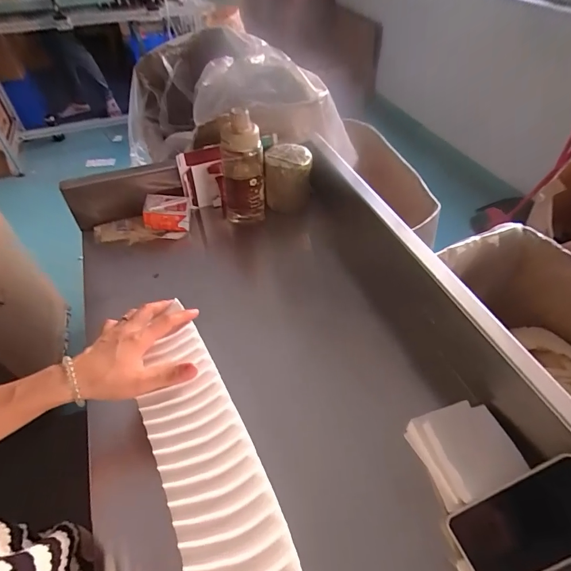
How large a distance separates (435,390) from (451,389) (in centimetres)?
2.9

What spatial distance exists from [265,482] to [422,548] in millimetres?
261

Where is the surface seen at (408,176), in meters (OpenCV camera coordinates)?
(0.426, -0.378, 1.293)

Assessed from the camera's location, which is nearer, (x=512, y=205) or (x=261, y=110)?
(x=261, y=110)

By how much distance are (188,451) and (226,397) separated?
2.62 inches

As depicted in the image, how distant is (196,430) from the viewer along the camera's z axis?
1.301 ft

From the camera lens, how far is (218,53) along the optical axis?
1.034m

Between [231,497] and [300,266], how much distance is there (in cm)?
44.8

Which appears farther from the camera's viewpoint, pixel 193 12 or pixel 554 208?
pixel 193 12

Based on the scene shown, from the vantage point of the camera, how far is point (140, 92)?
1.299 metres

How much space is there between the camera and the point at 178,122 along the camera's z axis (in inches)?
49.02

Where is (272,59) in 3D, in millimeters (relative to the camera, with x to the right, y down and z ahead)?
(-33, -571, 940)

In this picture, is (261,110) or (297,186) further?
(261,110)

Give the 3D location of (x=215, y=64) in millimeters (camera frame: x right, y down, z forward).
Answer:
(-195, -618, 1043)

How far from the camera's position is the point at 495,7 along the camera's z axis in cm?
109.8

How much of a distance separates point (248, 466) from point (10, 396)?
0.808 feet

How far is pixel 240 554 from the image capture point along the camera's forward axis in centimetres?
32.5

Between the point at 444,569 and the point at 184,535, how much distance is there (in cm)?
31.8

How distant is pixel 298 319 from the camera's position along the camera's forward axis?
2.321 ft

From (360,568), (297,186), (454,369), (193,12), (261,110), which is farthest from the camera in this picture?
(193,12)

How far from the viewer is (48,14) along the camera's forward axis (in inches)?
80.29

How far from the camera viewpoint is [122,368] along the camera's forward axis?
16.00 inches

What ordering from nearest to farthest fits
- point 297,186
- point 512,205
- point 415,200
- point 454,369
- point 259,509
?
1. point 259,509
2. point 454,369
3. point 297,186
4. point 415,200
5. point 512,205
